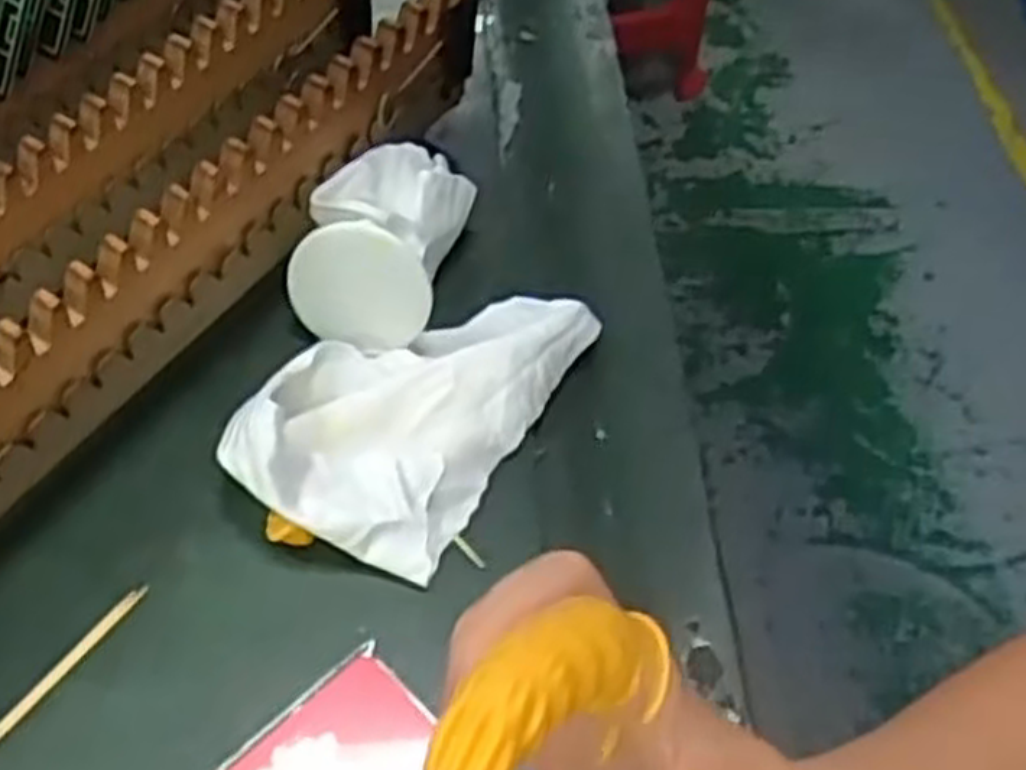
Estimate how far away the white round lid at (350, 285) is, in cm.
41.4
